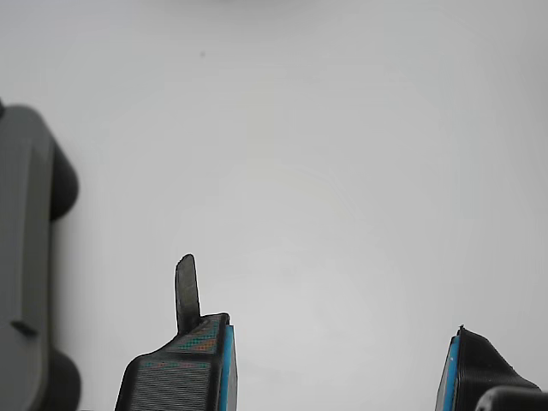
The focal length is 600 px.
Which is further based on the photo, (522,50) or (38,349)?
(522,50)

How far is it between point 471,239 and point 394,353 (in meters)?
0.07

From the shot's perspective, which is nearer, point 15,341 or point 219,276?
point 15,341

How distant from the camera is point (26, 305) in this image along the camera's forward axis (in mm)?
220

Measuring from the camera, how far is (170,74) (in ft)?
1.17

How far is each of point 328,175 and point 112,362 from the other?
0.15 metres

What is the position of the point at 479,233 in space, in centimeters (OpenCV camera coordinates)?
(10.5, 0.8, 30.3)

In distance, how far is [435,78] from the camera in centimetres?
34.8

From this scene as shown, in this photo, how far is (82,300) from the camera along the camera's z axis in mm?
295

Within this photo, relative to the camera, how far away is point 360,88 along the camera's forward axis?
0.35 m

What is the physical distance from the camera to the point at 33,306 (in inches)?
8.97

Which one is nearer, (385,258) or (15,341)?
(15,341)

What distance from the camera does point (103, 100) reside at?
0.35m

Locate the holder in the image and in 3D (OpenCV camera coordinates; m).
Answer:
(21, 258), at (-0.111, 0.016, 0.226)

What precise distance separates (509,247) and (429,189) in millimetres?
56

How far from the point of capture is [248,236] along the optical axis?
30.7 cm

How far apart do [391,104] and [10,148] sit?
0.715 feet

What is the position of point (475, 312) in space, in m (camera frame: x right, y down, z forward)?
(0.098, 0.047, 0.285)
